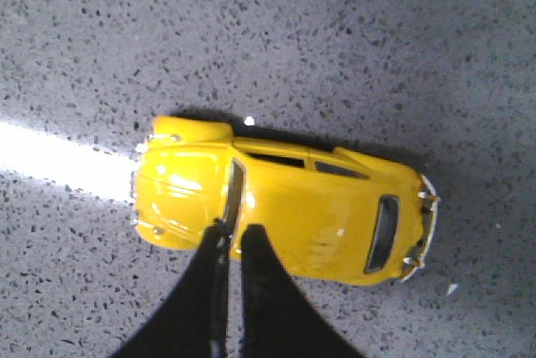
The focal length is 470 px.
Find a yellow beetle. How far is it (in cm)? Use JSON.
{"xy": [347, 215], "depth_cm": 15.4}
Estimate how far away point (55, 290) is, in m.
0.19
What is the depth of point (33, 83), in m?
0.19
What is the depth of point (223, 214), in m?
0.16
